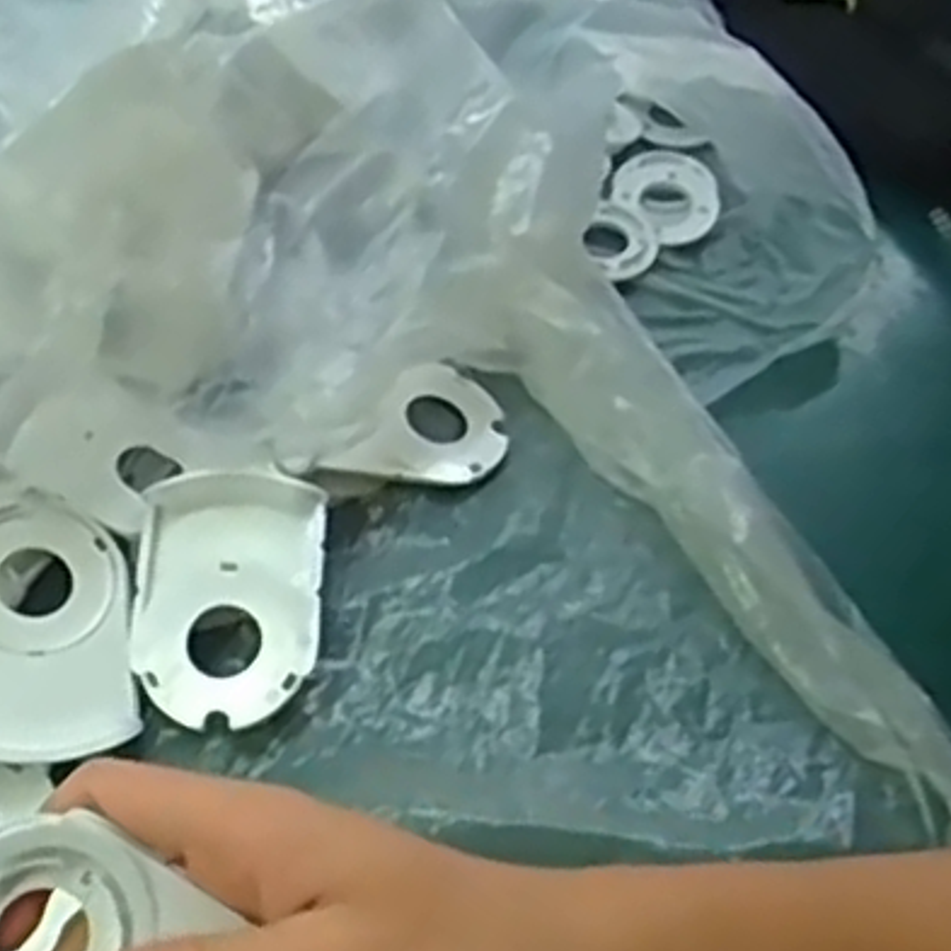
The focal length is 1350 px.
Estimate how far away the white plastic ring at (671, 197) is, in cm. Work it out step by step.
Opposite edges: (609, 197), (720, 197)
True size ≈ 4.7 cm
Size in pixels = 720 − 609 = 111 px
Distance from the camera = focal length × true size / size in pixels = 1350 × 4.7 / 111 = 57.2 cm
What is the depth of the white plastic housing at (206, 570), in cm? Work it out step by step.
Opposite edges: (230, 470), (230, 729)
True size ≈ 8.0 cm
Size in pixels = 729 − 470 = 259 px
Distance from the camera = focal length × true size / size in pixels = 1350 × 8.0 / 259 = 41.7 cm
